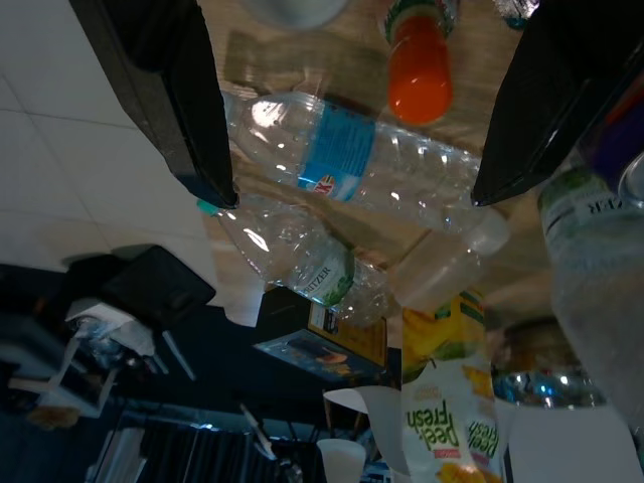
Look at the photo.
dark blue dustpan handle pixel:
no dark blue dustpan handle visible
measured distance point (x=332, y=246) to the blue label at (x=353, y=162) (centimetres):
12.7
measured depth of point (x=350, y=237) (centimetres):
37.7
